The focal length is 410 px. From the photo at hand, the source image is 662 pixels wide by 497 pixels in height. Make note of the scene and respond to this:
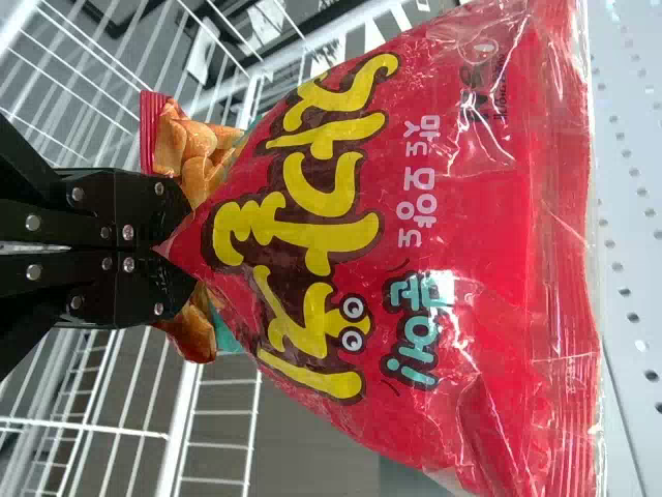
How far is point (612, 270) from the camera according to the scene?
24.7 centimetres

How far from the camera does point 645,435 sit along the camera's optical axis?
0.206 meters

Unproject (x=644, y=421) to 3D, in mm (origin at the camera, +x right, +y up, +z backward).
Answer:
(159, -91, -208)

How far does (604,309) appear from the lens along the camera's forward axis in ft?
0.781

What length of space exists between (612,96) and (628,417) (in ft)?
0.735

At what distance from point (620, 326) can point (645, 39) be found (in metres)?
0.226

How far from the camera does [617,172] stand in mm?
272

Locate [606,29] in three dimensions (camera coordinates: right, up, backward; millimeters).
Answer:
(218, 175, -325)

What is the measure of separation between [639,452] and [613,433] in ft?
0.041

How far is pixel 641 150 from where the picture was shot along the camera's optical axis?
0.270 metres

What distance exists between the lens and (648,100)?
0.929 ft

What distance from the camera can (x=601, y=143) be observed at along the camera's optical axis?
0.937 ft

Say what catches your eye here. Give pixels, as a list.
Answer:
- snack bag (414, 229)

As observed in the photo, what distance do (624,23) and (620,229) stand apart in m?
0.185

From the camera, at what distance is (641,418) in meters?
0.210
